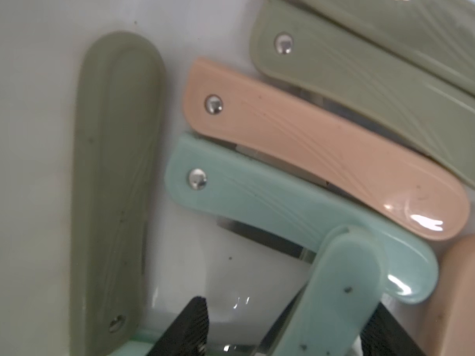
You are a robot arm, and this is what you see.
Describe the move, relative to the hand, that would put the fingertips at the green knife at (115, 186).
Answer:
4.8 centimetres left, then 4.5 centimetres up, then 0.5 centimetres forward.
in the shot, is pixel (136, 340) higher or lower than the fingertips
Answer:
Lower.
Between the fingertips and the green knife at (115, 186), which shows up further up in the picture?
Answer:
The green knife at (115, 186).
